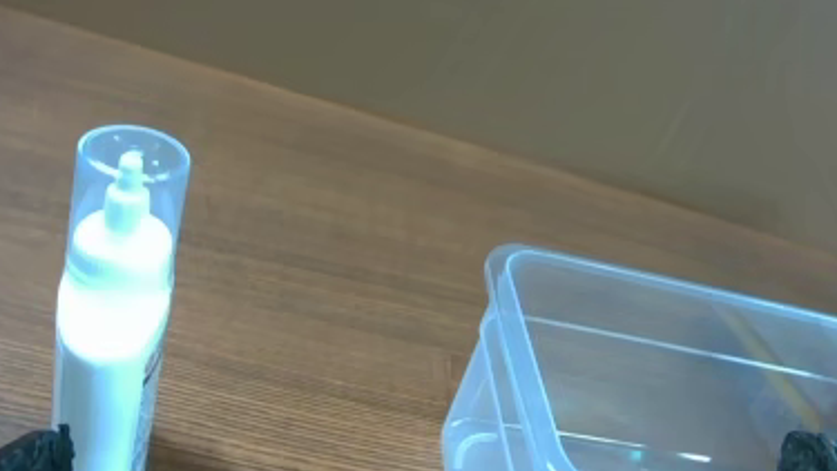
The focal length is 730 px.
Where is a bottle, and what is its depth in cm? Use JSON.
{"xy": [130, 172], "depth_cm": 19.8}
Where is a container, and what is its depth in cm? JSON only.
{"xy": [646, 376], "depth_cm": 34.5}
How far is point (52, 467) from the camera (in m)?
0.090
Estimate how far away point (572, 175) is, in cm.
64.3
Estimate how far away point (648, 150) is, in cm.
63.3
